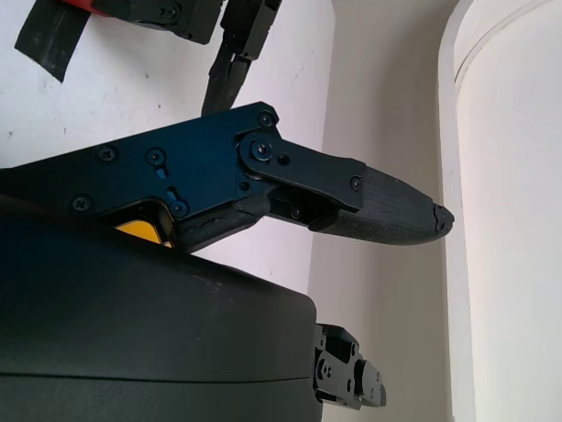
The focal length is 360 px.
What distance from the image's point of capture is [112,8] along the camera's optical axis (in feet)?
0.696

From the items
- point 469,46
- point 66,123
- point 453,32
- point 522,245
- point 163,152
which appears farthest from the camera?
point 469,46

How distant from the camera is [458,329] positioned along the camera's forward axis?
0.615 m

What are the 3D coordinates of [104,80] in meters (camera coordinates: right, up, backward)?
(-0.122, 0.090, -0.249)

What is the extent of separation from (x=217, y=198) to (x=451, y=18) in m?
1.116

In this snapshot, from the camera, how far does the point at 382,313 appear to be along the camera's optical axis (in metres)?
0.671

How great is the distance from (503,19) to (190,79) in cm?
124.0

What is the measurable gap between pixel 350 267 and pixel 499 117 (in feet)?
2.202

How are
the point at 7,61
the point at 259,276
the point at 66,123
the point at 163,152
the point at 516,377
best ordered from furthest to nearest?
the point at 516,377 → the point at 259,276 → the point at 66,123 → the point at 7,61 → the point at 163,152

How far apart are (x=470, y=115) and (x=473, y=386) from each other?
29.92 inches

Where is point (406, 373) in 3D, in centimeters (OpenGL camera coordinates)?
(22.3, -28.9, -63.6)

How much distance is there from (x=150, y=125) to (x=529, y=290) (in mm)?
834

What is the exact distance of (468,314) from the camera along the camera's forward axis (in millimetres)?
628

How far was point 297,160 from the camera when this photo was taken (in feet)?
0.305

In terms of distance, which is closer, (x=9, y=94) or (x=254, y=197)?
(x=254, y=197)

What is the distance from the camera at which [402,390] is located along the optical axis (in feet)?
2.056

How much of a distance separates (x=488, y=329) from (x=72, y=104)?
2.767ft

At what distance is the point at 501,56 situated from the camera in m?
1.089

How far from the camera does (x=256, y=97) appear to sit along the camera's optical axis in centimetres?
48.3

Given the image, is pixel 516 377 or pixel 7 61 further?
pixel 516 377

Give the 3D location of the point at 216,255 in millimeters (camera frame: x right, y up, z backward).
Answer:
(-70, -48, -395)

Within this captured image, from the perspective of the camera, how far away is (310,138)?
2.383 ft

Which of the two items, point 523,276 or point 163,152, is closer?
point 163,152
